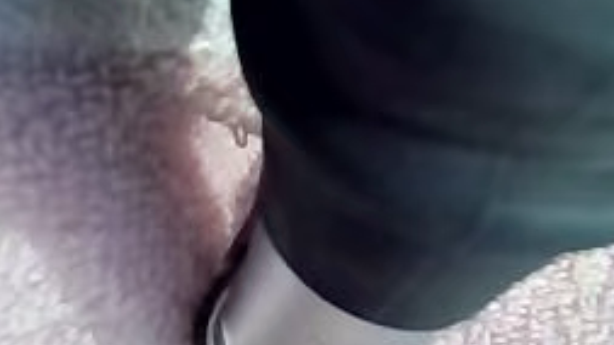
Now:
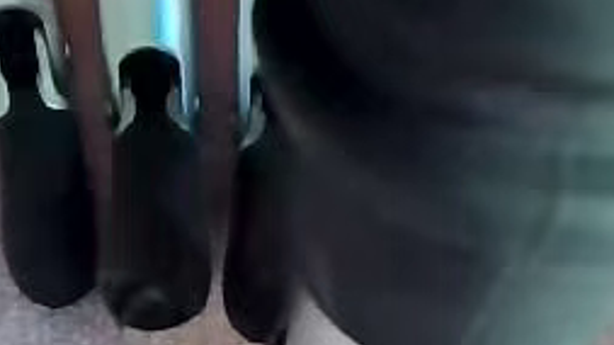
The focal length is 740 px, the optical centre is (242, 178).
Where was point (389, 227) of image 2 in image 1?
on the gripper
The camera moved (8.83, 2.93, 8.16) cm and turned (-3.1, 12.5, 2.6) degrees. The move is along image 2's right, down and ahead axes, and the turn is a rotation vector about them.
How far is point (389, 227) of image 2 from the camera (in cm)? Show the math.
Match in image 1: it moves with the camera, so can't triangulate
Depth by eye ≈ 7.0 cm
